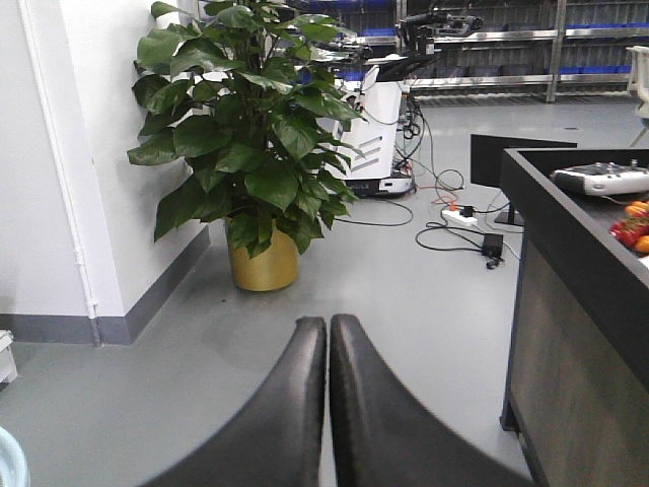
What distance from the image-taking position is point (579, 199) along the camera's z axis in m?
1.022

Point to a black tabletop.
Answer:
(568,203)

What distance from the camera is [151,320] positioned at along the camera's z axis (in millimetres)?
1936

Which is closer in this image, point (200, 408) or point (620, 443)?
point (620, 443)

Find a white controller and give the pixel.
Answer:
(607, 180)

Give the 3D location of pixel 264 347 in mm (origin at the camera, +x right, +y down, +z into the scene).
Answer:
(-203, 415, 1729)

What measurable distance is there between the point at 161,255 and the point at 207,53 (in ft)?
2.725

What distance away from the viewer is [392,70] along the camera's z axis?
114.88 inches

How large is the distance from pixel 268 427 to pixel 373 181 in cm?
313.5

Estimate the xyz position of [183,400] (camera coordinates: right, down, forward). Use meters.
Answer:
(-0.414, 0.512, 1.492)

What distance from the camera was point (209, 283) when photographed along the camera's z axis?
86.63 inches

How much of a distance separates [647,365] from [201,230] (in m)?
2.161

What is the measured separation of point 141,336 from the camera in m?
1.829

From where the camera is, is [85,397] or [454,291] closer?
[85,397]

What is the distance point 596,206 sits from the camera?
0.982m

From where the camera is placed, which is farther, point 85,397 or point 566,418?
point 85,397

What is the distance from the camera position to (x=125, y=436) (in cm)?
136.4

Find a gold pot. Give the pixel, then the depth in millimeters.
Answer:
(265, 262), 2014 millimeters

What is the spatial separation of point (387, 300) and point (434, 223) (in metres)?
0.922

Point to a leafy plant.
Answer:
(255, 133)

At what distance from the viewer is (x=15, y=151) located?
1569 mm
